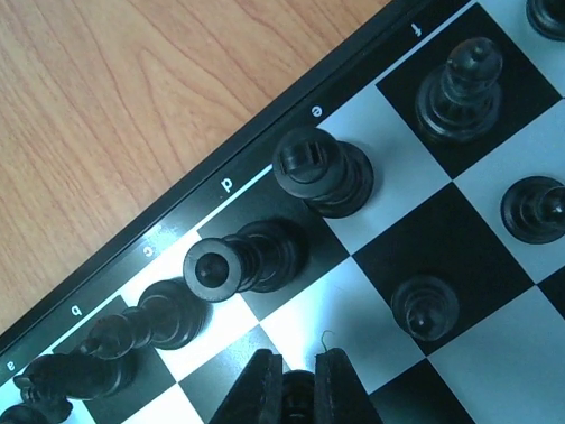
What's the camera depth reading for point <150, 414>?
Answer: roughly 0.129 m
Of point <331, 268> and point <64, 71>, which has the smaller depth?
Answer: point <331, 268>
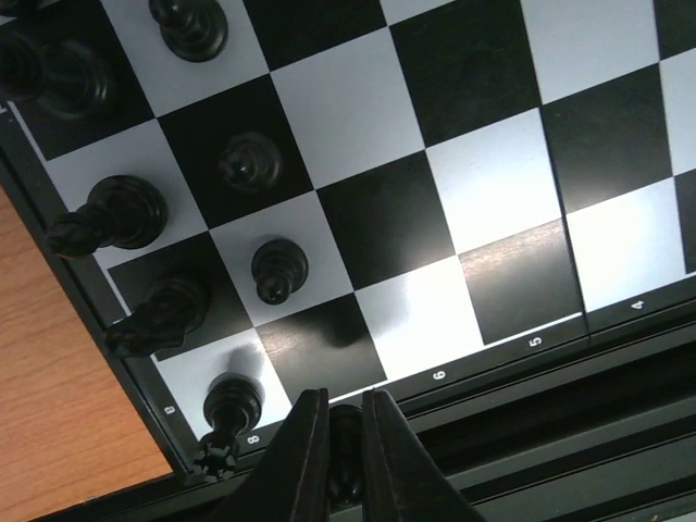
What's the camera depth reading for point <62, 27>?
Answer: roughly 0.101 m
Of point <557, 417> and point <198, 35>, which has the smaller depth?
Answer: point <198, 35>
